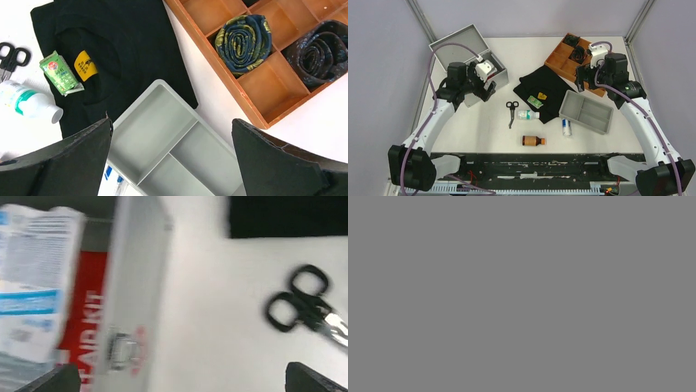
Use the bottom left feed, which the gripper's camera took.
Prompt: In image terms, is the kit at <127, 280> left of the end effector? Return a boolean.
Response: True

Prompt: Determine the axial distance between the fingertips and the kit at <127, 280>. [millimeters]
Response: 88 mm.

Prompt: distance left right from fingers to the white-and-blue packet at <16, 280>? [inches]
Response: Left 4.9 in.

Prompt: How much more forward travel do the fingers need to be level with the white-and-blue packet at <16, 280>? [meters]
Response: 0.115 m.

